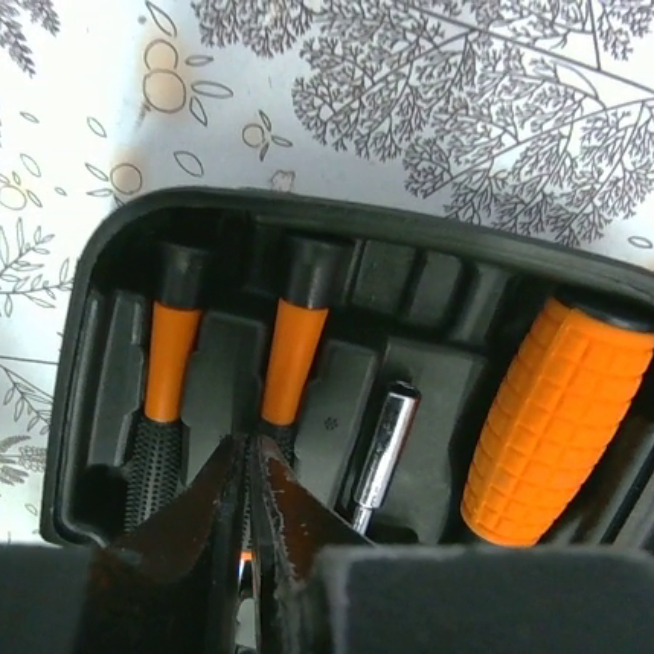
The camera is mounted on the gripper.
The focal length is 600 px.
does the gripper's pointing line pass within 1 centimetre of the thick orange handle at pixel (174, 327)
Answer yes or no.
no
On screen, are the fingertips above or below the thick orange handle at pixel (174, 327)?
below
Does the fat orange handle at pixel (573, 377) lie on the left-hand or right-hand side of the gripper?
right
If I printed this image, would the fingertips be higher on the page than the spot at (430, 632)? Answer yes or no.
yes
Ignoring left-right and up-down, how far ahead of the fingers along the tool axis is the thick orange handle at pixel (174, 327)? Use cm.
1.8
